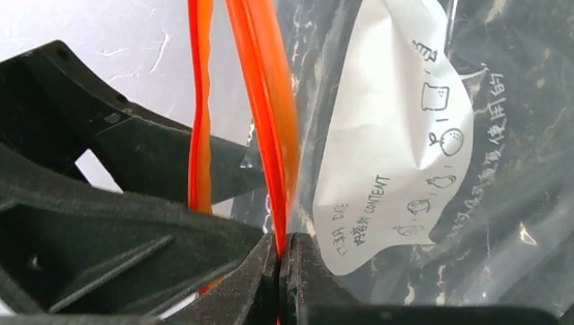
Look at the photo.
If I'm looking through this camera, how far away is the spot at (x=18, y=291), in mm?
144 millimetres, roughly.

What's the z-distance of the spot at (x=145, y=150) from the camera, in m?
Estimated at 0.22 metres.

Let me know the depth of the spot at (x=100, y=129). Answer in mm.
The depth is 213 millimetres.

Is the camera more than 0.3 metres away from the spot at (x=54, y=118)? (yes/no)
no

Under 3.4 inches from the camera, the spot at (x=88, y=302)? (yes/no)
no

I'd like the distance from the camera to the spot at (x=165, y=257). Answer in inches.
It's 6 inches away.

